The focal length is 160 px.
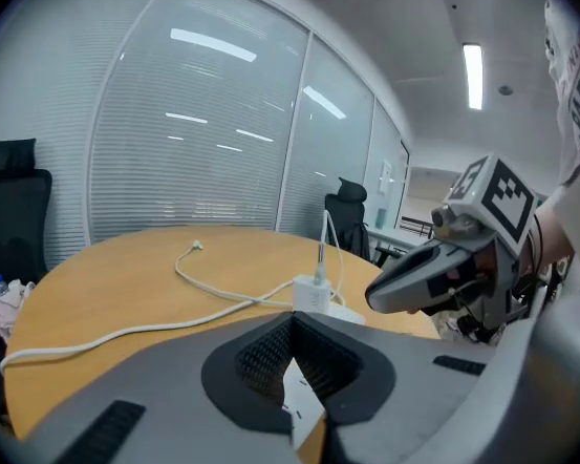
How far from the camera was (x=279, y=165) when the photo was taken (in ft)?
3.250

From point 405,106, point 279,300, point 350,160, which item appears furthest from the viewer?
point 405,106

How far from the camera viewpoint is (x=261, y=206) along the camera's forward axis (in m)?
0.999

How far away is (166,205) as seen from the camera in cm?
66.2

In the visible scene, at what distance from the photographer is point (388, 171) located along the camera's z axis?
6.932 ft

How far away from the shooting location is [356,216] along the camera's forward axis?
125.0 centimetres

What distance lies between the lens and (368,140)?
156.1 cm

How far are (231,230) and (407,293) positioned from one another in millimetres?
778

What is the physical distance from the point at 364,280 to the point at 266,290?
0.286 meters

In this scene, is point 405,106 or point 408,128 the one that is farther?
point 408,128

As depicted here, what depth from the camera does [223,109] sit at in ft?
2.261

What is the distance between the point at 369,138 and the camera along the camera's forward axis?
1.567m

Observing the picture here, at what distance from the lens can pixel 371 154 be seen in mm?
1670

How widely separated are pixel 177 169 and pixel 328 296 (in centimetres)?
84.6

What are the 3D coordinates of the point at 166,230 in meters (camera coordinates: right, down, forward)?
(-0.551, -0.010, 0.603)

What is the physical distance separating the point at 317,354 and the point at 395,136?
3067 millimetres

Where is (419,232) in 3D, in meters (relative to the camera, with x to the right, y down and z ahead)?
(3.004, -0.004, 3.088)

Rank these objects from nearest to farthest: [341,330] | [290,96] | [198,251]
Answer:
[341,330], [198,251], [290,96]

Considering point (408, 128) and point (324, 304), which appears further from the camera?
point (408, 128)

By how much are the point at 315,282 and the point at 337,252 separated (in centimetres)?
50.4

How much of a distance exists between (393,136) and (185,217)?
2876mm

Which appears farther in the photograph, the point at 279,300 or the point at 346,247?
the point at 346,247

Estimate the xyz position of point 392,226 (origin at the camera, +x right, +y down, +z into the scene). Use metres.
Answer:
(2.176, -0.133, 3.009)
